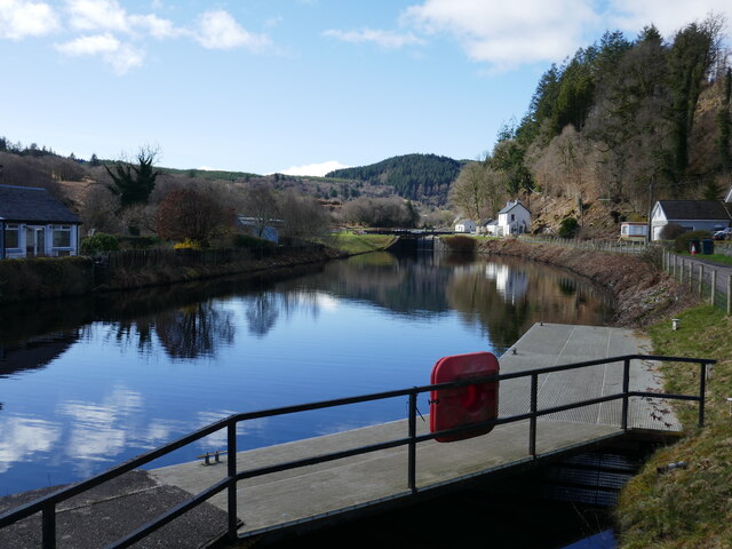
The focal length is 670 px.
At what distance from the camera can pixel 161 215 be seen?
54.3 m

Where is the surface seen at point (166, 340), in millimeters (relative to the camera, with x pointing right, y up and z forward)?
(-7384, -2433, 24719)

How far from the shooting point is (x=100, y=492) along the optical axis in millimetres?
6875

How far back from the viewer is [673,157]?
73438mm

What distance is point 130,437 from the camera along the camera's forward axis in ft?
42.5

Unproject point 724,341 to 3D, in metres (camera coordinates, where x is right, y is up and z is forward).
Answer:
(7.73, -1.44, 14.41)

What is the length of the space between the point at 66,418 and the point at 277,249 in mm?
55639

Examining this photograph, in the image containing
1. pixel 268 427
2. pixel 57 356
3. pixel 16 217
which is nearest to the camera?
pixel 268 427

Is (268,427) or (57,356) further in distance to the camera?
(57,356)

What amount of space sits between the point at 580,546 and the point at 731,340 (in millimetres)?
8238

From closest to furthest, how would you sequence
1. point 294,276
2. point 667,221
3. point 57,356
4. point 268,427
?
point 268,427 < point 57,356 < point 294,276 < point 667,221

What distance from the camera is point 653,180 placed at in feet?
249

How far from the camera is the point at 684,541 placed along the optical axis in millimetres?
6508

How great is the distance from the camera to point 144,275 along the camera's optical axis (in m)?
44.3

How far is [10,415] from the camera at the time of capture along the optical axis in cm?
1427

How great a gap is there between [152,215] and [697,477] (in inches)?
2458

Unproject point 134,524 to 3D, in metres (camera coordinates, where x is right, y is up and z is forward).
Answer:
(-2.12, -2.28, 6.11)

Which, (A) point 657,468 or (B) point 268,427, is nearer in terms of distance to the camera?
(A) point 657,468

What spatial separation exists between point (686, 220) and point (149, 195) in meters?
55.4

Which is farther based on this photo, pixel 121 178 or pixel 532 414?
pixel 121 178

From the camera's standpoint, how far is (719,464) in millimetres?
7684

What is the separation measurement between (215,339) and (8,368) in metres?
7.44

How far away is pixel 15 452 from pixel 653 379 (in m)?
12.2
